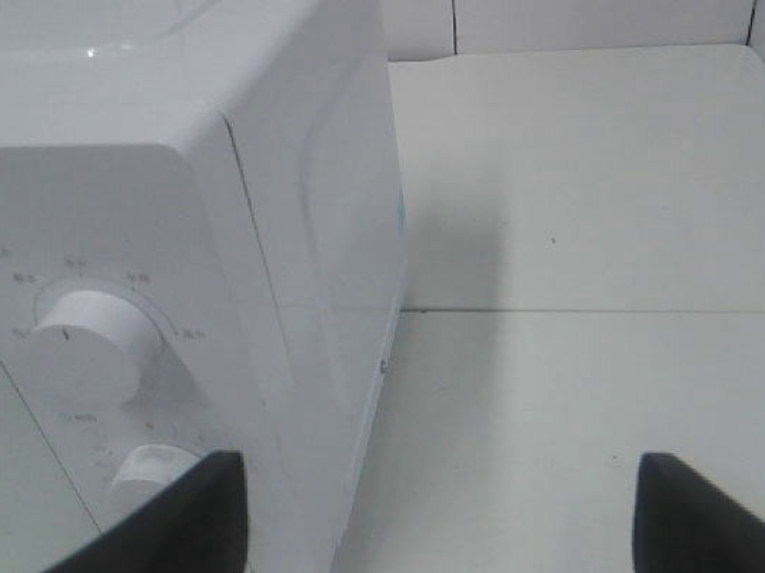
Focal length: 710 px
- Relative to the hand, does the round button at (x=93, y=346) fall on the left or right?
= left
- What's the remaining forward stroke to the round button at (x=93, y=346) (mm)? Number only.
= 109
